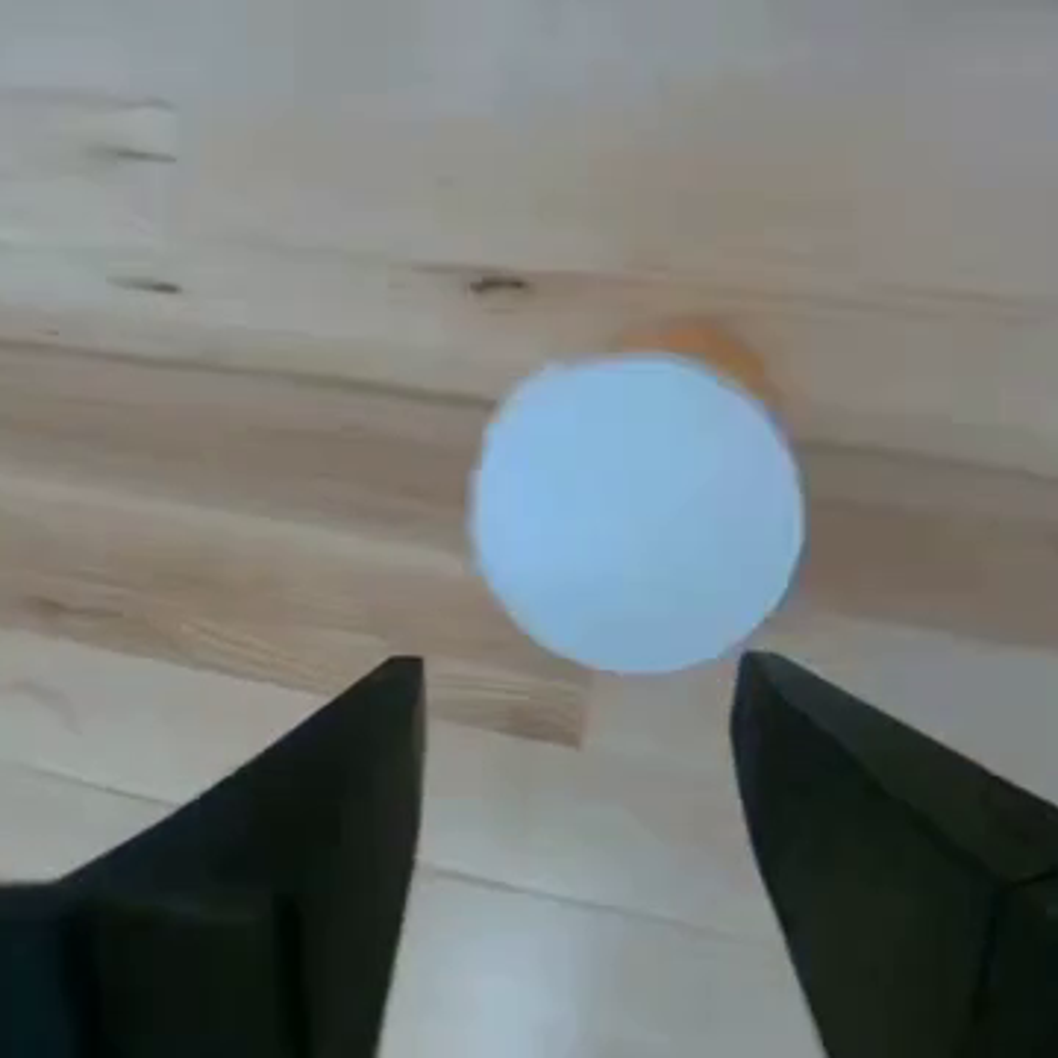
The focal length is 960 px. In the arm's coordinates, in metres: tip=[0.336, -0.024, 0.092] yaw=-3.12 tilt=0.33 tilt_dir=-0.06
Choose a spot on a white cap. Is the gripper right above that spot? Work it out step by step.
White cap: at (636, 486)
Where the gripper would land: (634, 613)
Offset right in the image ≈ -0.001 m
Offset up in the image ≈ 0.018 m
Image right, in the arm's axes = (cos(yaw), sin(yaw)) = (cos(-3.12), sin(-3.12)) = (-1.000, -0.022)
Image up, in the arm's axes = (-sin(yaw), cos(yaw)) = (0.022, -1.000)
Move = offset right * image right + offset up * image up = -0.001 * (-1.000, -0.022) + 0.018 * (0.022, -1.000) = (0.001, -0.018) m
Goal = tip + move = (0.336, -0.024) + (0.001, -0.018) = (0.337, -0.042) m
Distance to move = sqrt(0.001^2 + (-0.018)^2) = 0.018 m
Lined up (within 0.02 m)? 0.018 < 0.02, so yes
